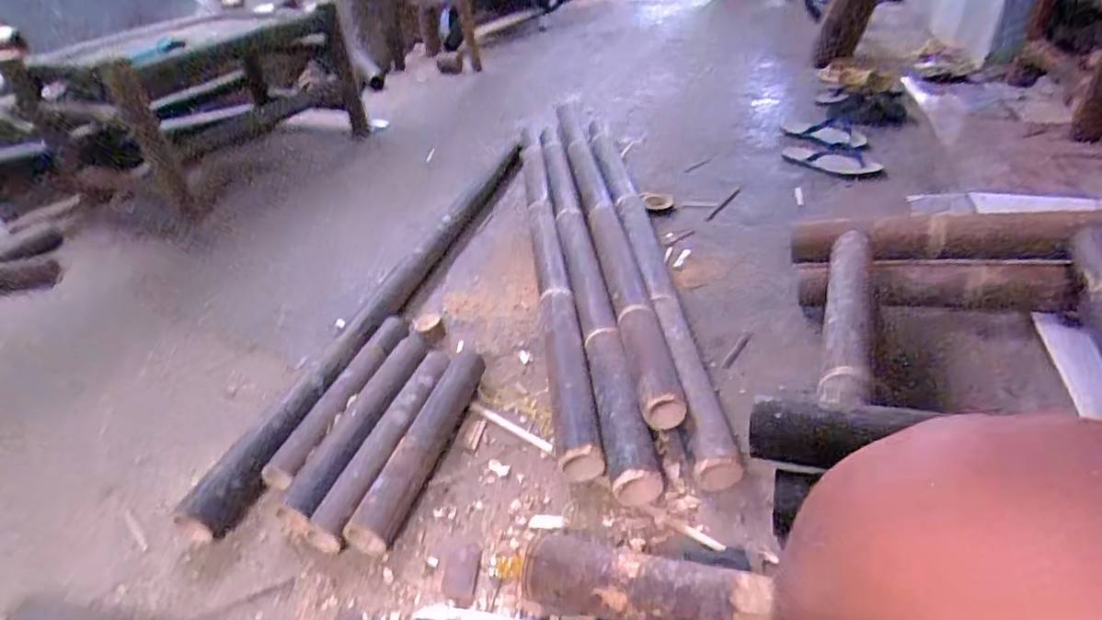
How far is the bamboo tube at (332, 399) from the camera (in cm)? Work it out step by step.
Endpoints: (401, 317), (268, 486)
True span ≈ 36.4 cm
Apparent span = √((401 − 268)² + (486 − 317)²) = 215 px
Focal length ≈ 560 px
Distance = focal length × true span ÷ apparent span = 560 × 36.4 ÷ 215 = 94.8 cm
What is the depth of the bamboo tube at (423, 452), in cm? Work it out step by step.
Endpoints: (476, 351), (360, 551)
True span ≈ 35.2 cm
Apparent span = √((476 − 360)² + (551 − 351)²) = 231 px
Distance = focal length × true span ÷ apparent span = 560 × 35.2 ÷ 231 = 85.3 cm
